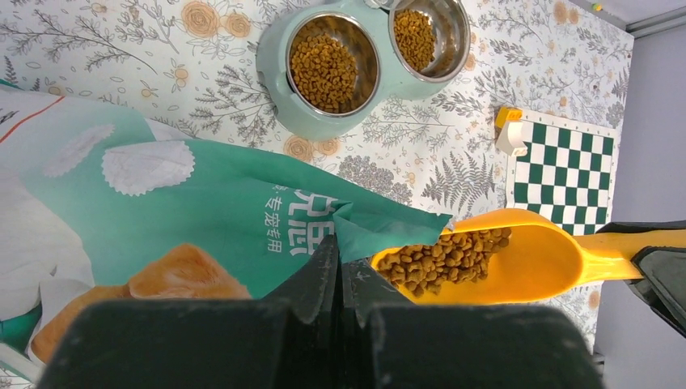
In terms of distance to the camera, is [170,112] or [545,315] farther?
[170,112]

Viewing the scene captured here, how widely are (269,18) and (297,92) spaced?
0.111 metres

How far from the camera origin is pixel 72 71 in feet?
1.122

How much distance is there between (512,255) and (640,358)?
0.767m

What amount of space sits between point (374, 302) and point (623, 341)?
94.5 cm

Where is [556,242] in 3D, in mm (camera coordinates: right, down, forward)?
(124, 26, 202)

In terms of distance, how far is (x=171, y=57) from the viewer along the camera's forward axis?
0.378 metres

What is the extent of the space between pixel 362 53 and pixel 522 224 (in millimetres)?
319

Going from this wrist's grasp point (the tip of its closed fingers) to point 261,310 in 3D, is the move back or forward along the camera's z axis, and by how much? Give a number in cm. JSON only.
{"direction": "back", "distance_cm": 11.6}

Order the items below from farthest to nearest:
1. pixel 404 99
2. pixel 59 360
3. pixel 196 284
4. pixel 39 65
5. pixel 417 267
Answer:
pixel 404 99
pixel 39 65
pixel 417 267
pixel 196 284
pixel 59 360

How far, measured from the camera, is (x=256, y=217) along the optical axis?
166mm

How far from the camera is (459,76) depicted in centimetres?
55.3

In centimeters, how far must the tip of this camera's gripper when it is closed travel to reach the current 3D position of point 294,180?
4.8

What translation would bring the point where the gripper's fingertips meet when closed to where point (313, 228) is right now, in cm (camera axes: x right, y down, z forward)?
(-1.2, -0.5, 1.0)

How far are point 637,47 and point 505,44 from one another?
0.423 m

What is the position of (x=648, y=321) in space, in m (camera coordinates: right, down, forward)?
(0.627, 0.254, 0.710)

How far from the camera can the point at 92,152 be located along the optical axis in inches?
8.22

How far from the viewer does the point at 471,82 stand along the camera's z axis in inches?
22.18

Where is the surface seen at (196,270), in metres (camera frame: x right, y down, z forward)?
(-0.071, 0.034, 0.166)

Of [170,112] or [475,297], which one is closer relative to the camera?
[475,297]

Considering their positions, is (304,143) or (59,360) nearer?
(59,360)

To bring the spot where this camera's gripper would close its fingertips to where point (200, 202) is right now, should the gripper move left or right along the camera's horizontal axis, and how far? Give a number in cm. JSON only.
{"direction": "left", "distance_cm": 7.1}

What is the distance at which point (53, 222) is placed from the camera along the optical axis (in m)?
0.208

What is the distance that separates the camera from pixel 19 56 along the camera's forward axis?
32.5 cm

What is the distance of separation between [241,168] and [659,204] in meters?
0.882

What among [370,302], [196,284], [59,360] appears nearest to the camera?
[59,360]

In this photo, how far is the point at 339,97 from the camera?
0.438m
